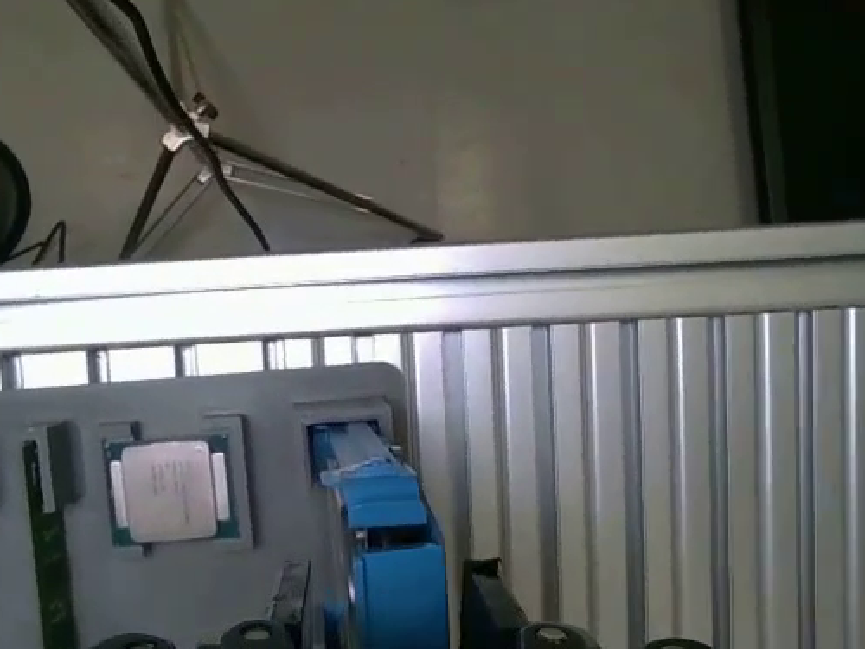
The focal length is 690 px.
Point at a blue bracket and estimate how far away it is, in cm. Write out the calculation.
Location: (397, 561)
Edges: (352, 549), (437, 529)
Apparent span = sqrt((437 - 352)^2 + (549 - 529)^2) = 87 px
Physical span ≈ 2.0 cm
Depth = focal length * physical span / apparent span = 690 * 2.0 / 87 = 15.9 cm
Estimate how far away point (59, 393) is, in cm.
30.0
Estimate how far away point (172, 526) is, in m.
0.291
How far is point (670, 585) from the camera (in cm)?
31.5
